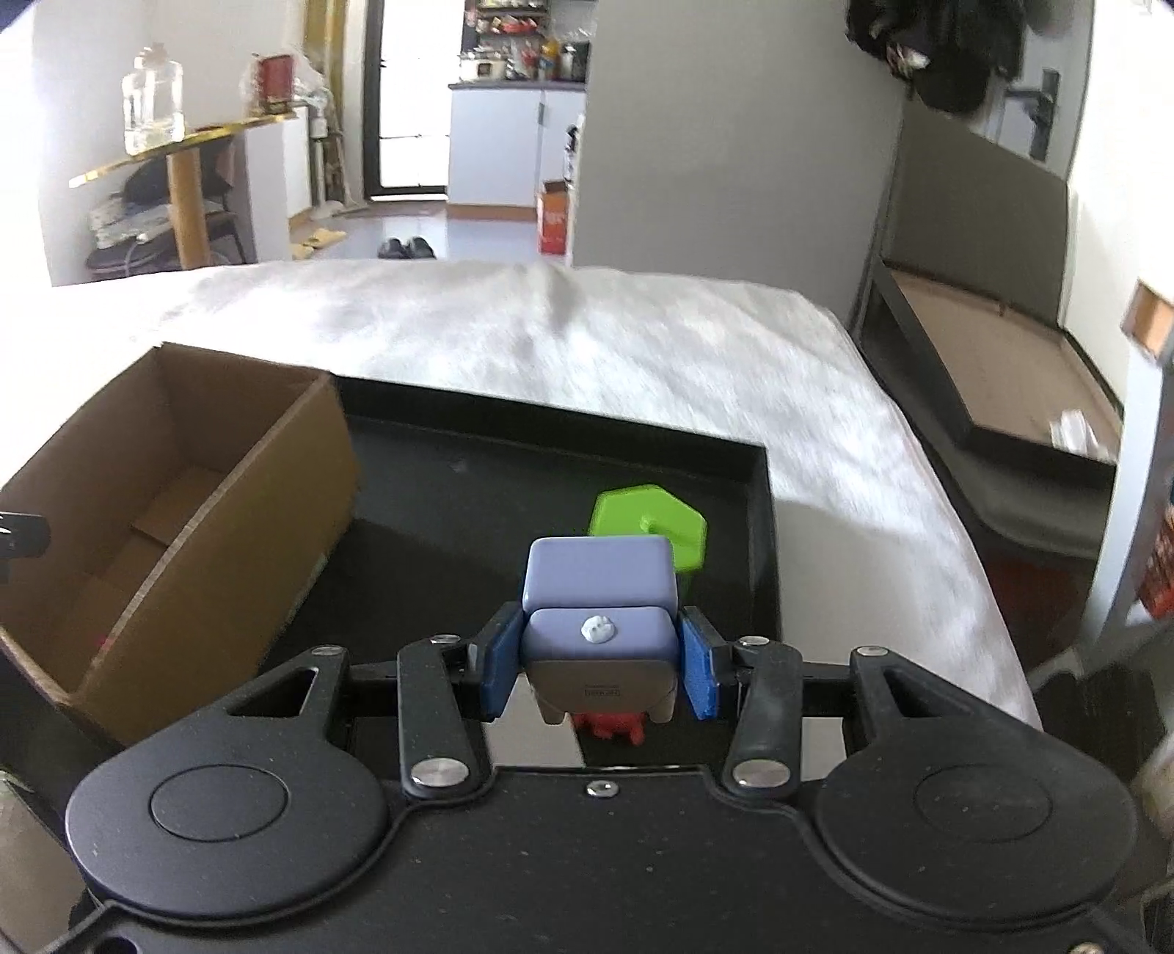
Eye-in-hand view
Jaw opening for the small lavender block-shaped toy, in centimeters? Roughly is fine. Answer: 3
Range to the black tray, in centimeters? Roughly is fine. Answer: 30
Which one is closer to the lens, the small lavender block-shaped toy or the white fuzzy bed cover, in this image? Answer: small lavender block-shaped toy
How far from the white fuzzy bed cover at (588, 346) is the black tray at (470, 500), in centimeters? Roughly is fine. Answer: 23
